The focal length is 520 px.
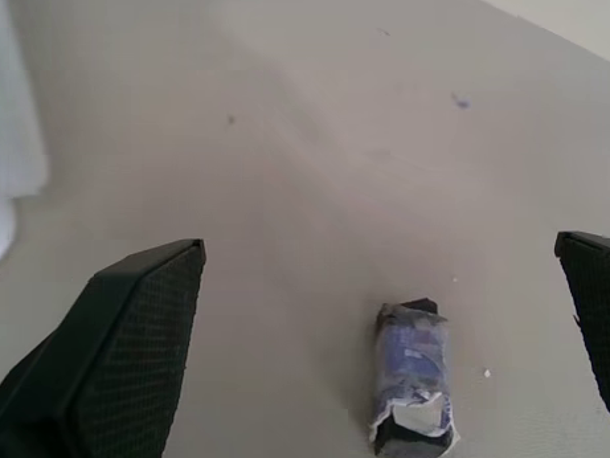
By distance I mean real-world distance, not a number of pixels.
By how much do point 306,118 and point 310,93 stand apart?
17mm

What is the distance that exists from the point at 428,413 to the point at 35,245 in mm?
118

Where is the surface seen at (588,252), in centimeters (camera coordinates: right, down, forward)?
(5.0, 0.4, 8.8)

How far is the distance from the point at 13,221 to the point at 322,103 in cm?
12.1

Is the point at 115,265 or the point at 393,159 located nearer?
the point at 115,265

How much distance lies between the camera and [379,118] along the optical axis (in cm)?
21.6

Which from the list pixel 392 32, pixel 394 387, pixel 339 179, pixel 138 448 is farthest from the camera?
pixel 392 32

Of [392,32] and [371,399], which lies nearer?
[371,399]

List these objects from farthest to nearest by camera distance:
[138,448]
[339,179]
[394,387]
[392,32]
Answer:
[392,32] > [339,179] > [394,387] > [138,448]

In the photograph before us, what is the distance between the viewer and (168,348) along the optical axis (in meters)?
0.08

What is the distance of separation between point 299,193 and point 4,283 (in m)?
0.09

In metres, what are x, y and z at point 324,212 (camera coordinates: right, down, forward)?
(0.007, -0.006, 0.179)

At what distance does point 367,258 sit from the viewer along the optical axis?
0.17 metres

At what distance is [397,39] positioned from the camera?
0.849 feet

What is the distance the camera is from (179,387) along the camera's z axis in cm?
8.9

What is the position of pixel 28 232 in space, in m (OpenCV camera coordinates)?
(-0.081, 0.001, 0.157)

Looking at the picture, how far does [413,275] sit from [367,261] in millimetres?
15

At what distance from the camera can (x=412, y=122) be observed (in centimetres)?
21.7

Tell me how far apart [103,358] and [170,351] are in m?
0.02

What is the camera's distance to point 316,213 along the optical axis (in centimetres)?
17.8

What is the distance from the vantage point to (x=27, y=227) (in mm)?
158

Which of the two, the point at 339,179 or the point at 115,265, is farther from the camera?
the point at 339,179

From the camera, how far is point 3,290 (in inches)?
5.73
